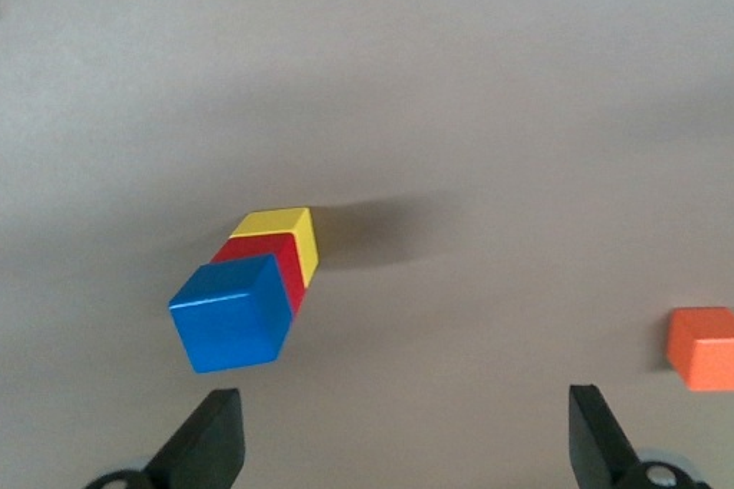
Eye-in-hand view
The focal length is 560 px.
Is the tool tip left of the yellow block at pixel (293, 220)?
no
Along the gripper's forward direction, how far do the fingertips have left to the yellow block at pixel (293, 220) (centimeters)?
Still 25.4 centimeters.
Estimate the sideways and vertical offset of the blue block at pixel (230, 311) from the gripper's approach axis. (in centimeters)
Move 10.4 centimeters left and 2.2 centimeters down.
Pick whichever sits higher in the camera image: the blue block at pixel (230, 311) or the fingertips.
In the camera image, the blue block at pixel (230, 311) appears higher than the fingertips.
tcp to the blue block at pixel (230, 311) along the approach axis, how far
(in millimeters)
Approx. 139 millimeters.
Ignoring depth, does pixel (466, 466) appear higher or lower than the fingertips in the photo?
Pixel (466, 466) is lower in the photo.
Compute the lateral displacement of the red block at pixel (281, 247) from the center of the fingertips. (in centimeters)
My estimate is 9.4 centimeters left.
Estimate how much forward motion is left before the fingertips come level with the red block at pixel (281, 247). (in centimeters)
Roughly 20.8 centimeters ahead of the tips.
